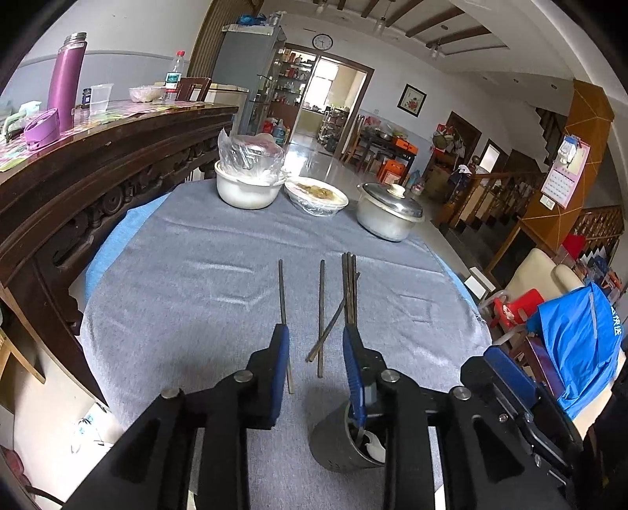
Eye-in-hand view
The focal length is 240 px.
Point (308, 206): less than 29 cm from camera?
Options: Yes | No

No

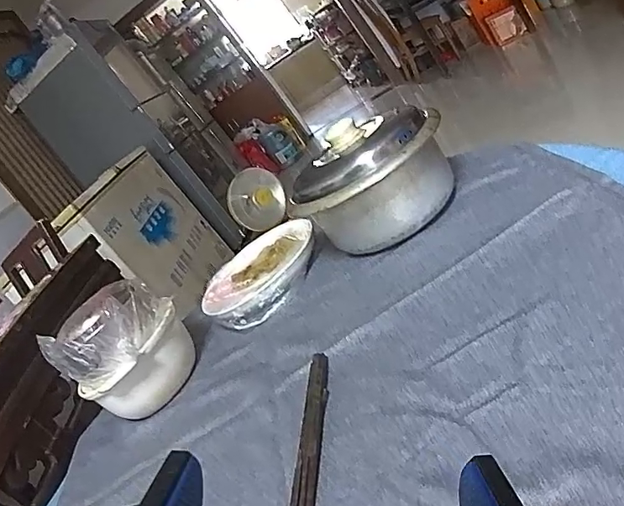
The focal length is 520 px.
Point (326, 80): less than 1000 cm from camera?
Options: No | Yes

Yes

